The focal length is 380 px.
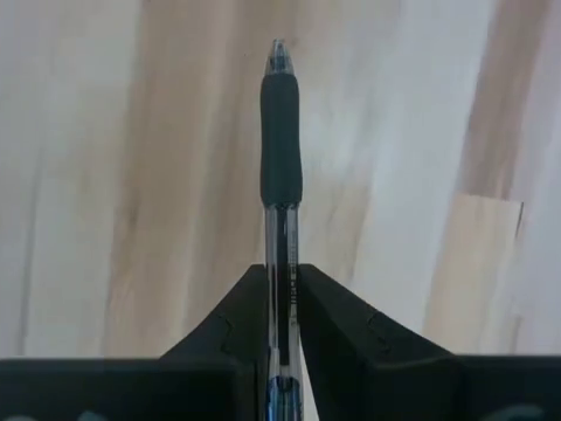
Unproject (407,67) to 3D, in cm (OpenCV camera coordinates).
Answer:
(6.4, -7.3, 19.9)

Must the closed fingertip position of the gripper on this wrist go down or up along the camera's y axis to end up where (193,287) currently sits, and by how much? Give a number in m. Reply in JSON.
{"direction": "down", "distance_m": 0.022}

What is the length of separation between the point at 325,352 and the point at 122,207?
151mm

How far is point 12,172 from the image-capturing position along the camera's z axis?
18.8 cm

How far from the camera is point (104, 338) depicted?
0.202m

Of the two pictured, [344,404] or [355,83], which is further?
[355,83]

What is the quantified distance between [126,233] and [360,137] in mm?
133

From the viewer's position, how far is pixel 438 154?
206 mm

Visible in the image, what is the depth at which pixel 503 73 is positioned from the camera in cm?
20.3

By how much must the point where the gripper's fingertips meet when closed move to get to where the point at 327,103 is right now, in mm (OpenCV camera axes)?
(24, -74, 88)

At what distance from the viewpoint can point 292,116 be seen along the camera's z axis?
0.101 meters

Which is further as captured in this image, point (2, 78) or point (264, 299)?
point (2, 78)

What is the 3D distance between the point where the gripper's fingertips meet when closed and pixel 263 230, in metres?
0.093

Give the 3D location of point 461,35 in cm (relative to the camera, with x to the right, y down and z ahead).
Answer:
(9.0, -8.8, 19.9)

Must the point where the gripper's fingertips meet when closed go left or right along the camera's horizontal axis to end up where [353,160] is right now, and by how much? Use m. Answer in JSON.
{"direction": "right", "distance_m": 0.037}

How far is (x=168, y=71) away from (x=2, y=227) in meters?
0.122

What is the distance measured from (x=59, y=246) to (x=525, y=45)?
26.4cm

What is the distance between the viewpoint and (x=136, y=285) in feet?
0.657

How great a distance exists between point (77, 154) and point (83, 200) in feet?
0.079

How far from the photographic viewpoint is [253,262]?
0.670 feet

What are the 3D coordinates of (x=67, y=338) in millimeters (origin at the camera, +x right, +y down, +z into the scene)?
(-119, 72, 200)

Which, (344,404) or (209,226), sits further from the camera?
(209,226)

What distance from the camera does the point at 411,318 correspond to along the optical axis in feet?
0.706

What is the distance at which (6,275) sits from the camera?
0.635 feet

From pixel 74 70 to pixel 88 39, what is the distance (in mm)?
17
